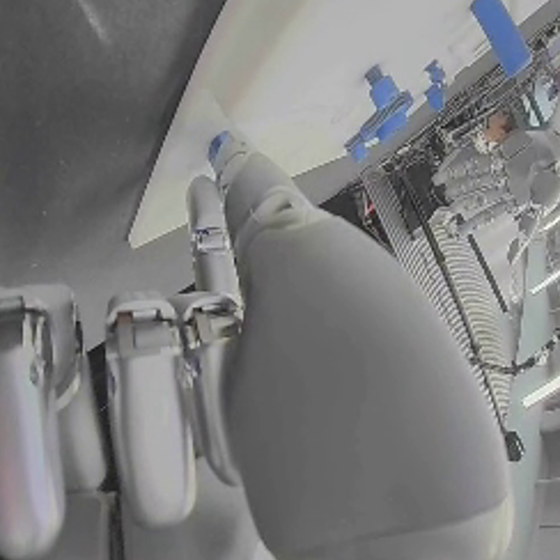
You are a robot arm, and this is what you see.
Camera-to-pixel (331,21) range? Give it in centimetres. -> 7.7 centimeters
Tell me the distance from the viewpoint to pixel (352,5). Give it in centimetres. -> 7.5 centimeters
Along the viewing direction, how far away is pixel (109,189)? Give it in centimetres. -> 12.1 centimeters
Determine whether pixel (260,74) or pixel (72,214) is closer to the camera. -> Pixel (260,74)
